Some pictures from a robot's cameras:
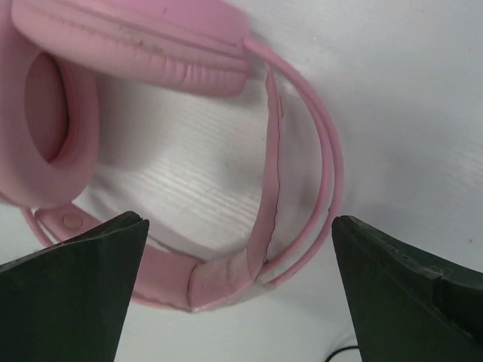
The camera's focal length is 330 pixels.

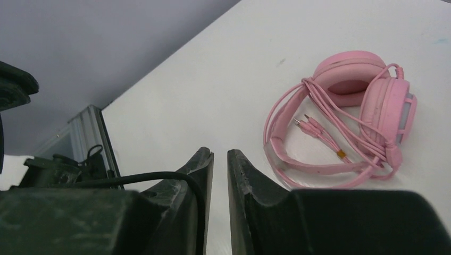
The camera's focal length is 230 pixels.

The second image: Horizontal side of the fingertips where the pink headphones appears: right
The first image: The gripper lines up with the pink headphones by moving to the left.
